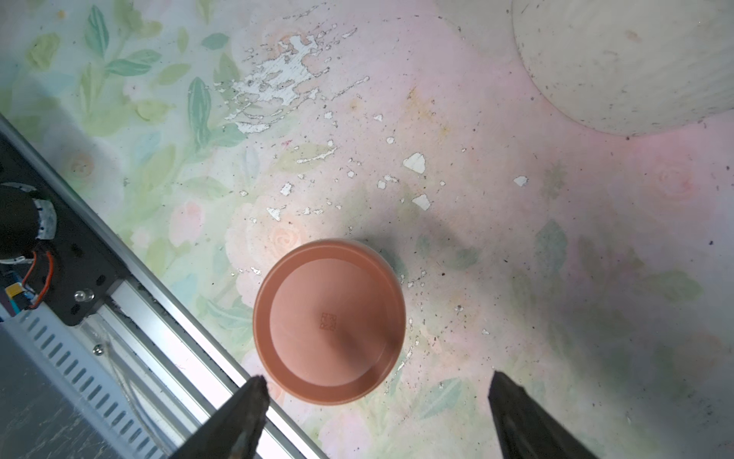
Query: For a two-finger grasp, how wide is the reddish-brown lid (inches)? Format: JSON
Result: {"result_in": 3.1}
